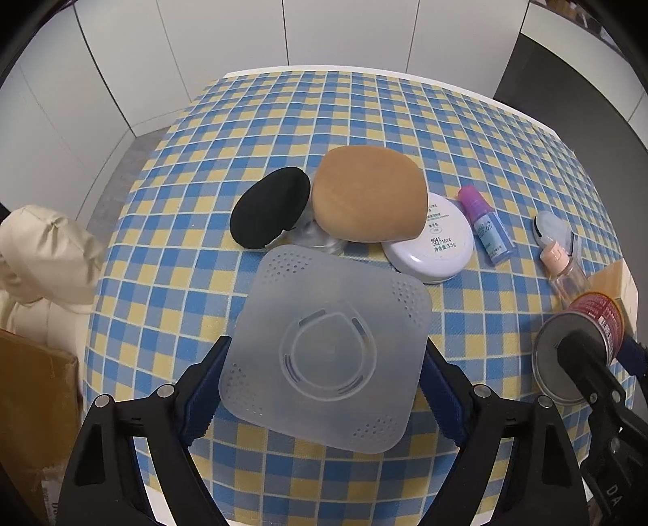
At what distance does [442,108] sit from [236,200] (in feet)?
0.770

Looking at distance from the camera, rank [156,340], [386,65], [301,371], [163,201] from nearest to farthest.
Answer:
[301,371] → [156,340] → [163,201] → [386,65]

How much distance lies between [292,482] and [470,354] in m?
0.119

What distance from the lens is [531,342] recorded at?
0.117 m

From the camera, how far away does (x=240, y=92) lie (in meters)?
0.216

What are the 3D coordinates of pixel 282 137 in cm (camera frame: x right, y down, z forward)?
(-3.3, -11.2, 17.9)

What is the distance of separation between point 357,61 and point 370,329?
3.391ft

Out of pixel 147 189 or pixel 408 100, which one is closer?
pixel 147 189

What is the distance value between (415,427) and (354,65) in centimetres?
107.8

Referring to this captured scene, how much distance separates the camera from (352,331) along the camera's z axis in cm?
9.8

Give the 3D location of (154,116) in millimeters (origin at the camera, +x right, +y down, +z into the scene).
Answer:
(-831, -784, 834)

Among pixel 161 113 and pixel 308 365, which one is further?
pixel 161 113

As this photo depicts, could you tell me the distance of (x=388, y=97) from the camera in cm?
20.7

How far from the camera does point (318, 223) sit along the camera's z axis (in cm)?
13.3

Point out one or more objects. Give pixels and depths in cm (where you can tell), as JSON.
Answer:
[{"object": "can", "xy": [598, 310]}, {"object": "white compact", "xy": [437, 246], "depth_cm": 12.6}, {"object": "tan puff", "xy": [369, 194], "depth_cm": 11.7}, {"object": "translucent square lid", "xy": [332, 290], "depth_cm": 10.5}, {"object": "pink-capped clear bottle", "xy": [563, 266]}, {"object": "purple-capped bottle", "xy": [485, 229], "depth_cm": 13.4}]

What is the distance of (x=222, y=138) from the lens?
7.17 inches

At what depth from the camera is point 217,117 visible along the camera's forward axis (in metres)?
0.197

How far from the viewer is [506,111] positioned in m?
0.223
